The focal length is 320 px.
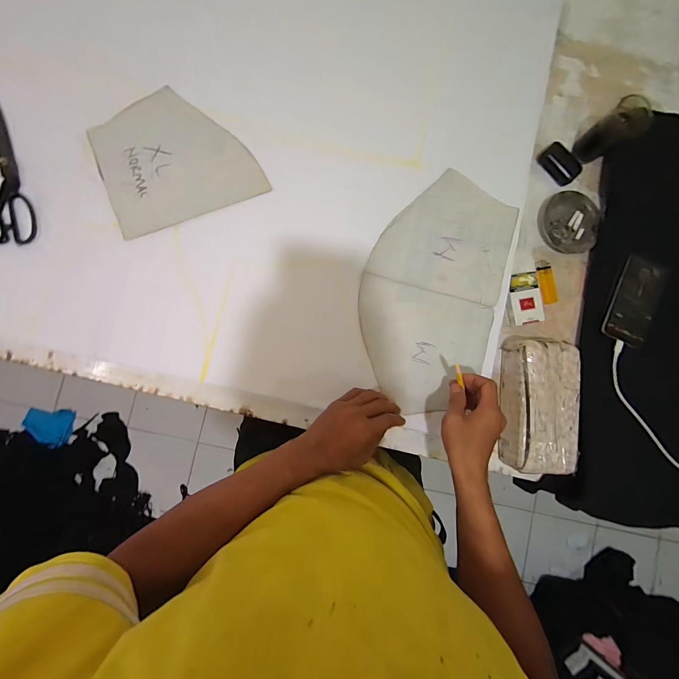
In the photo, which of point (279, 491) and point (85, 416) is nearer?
point (279, 491)

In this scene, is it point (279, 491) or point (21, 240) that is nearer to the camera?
point (279, 491)

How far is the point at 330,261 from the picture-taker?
534 millimetres

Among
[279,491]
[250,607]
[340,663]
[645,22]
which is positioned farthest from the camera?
[645,22]

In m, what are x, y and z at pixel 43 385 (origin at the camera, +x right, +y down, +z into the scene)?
(-1.235, 0.192, 1.317)

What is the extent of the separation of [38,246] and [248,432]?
49.1cm

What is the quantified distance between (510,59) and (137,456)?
1.70 meters

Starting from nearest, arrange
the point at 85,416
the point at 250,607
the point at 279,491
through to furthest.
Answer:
the point at 250,607 → the point at 279,491 → the point at 85,416

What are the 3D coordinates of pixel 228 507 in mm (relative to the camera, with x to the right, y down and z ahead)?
(-130, 197, 370)

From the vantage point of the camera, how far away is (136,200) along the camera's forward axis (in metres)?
0.52

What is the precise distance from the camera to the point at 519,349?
0.52 metres

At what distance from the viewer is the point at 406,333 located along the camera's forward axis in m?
0.53

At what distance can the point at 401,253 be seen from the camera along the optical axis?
0.53m

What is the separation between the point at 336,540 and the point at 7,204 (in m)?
0.71

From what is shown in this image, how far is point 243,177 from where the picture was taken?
0.53 m

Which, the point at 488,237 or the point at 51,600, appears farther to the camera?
the point at 488,237

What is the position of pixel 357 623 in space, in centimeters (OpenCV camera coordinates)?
(1.3, 21.0, 23.3)

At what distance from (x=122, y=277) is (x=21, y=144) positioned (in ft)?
0.90

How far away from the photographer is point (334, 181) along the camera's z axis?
549mm

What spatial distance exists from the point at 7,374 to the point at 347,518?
1.68 metres

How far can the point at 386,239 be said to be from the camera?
0.53 metres

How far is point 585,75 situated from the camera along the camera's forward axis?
62.8cm

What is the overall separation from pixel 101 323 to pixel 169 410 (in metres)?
0.94
